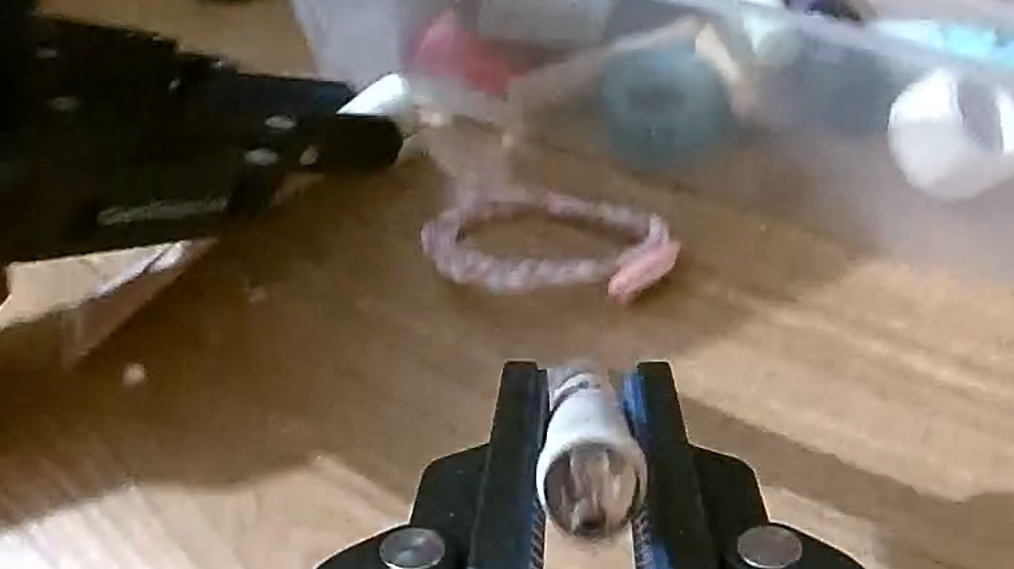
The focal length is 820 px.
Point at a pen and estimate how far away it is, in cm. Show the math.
Pixel: (587, 463)
Edge pixels: (542, 446), (645, 460)
Size in pixels = √((645 − 542)² + (460 − 446)²) = 104 px
True size ≈ 1.3 cm
Distance from the camera = focal length × true size ÷ size in pixels = 820 × 1.3 ÷ 104 = 10.2 cm
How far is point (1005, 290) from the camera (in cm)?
21.1
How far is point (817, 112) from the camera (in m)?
0.202
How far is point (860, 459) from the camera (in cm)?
18.4
